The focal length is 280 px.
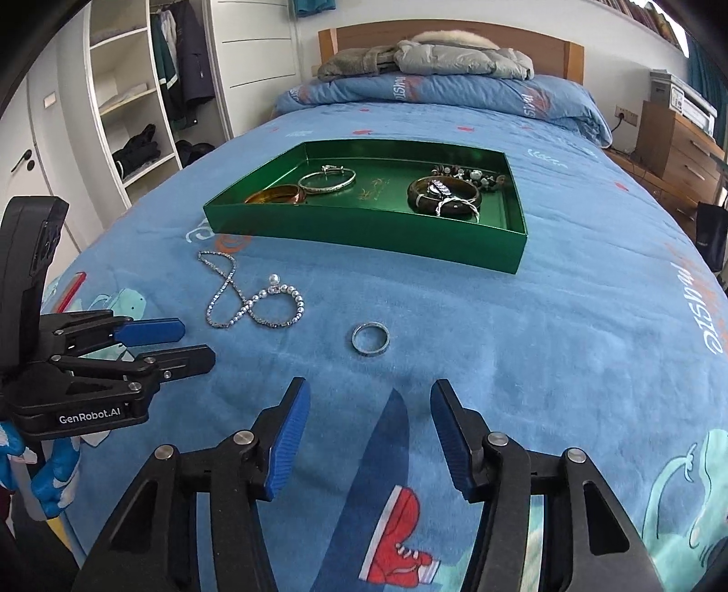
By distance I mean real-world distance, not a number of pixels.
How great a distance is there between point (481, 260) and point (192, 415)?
0.709 feet

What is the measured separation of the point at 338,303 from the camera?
0.18 meters

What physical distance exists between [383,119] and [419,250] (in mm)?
645

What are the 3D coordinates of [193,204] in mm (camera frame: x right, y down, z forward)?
(-273, -164, 348)

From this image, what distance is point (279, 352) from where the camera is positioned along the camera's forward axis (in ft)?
0.51

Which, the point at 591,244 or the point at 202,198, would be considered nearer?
the point at 591,244

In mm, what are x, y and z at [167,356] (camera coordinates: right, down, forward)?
(-113, 25, 125)

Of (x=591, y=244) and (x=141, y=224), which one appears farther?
(x=141, y=224)

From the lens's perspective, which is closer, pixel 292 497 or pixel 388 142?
pixel 292 497

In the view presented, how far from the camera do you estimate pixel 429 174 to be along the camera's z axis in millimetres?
314

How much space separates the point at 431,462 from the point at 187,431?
0.14 m

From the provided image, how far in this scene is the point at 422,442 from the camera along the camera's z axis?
11.7 cm

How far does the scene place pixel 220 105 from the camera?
1.02 metres

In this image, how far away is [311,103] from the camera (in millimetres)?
1038

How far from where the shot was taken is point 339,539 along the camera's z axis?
0.295 feet

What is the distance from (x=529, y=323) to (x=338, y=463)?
0.444 feet

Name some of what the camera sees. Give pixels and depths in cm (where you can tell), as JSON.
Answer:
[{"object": "red phone", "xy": [72, 287]}, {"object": "open wardrobe", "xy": [136, 100]}, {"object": "green tray", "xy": [364, 235], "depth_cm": 20.8}, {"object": "silver ring", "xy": [371, 338]}, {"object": "silver chain necklace", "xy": [245, 304]}]

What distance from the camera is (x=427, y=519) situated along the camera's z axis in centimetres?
9.3
